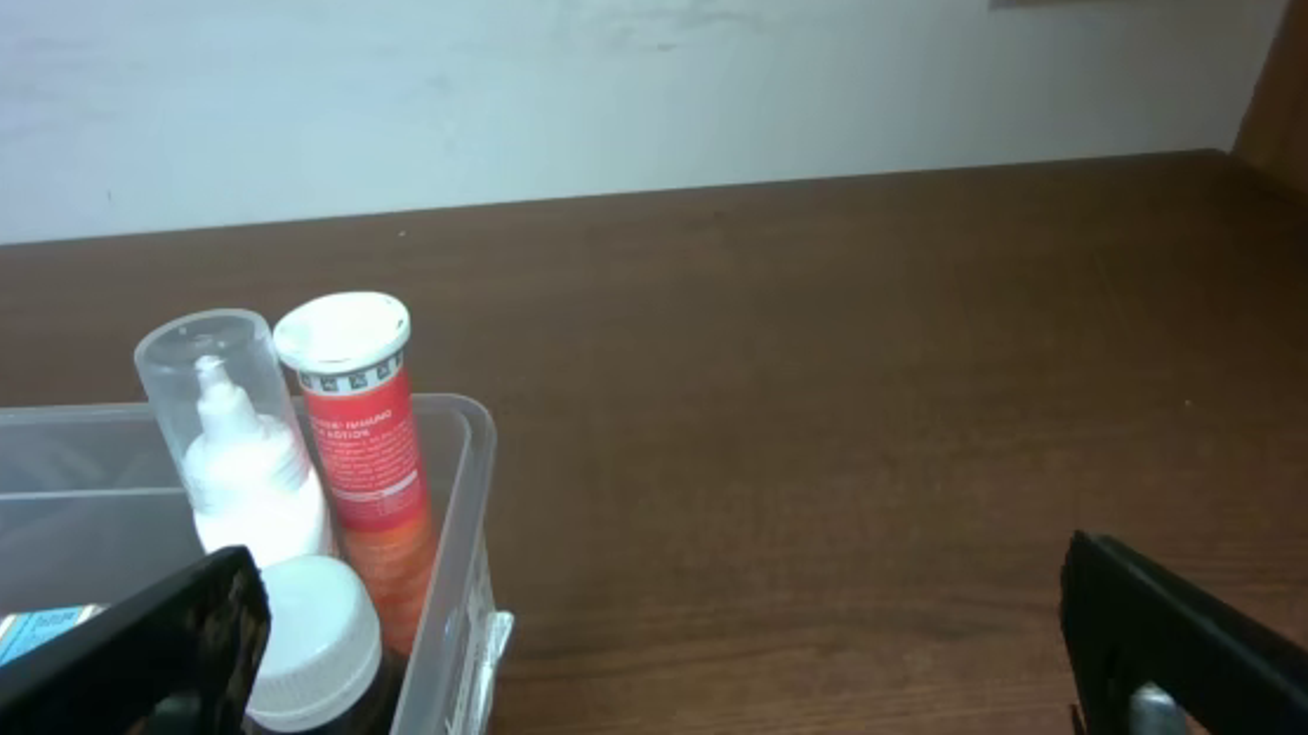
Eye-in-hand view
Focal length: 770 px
- i wonder if the white cap near [342, 333] is wider than 2 cm
True or false?
= true
- Range to the container near [206, 359]? Answer in cm. Round it.
= 18
